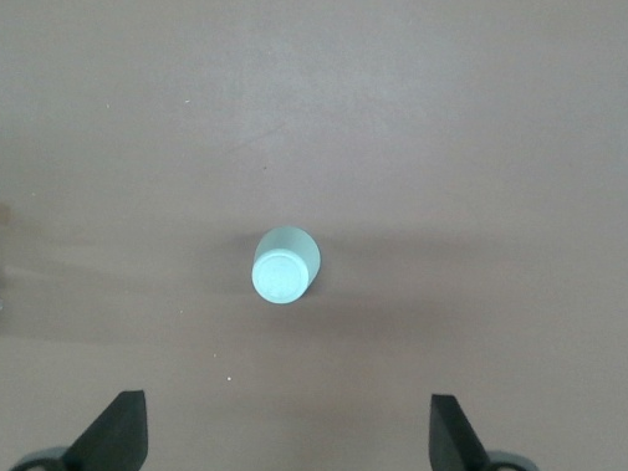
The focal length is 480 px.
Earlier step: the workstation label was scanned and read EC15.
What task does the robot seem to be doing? Probably reaching to pick up a cup
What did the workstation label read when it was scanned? EC15
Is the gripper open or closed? Open, with its fingers apart
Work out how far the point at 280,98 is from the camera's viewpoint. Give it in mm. About 525 millimeters
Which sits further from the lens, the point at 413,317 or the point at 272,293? The point at 413,317
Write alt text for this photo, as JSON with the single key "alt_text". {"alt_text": "A pale turquoise cup on a plain grey-beige surface, seen from above between two dark gripper fingers."}
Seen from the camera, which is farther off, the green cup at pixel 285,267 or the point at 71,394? The point at 71,394
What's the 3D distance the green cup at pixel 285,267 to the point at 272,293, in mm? About 32 millimeters
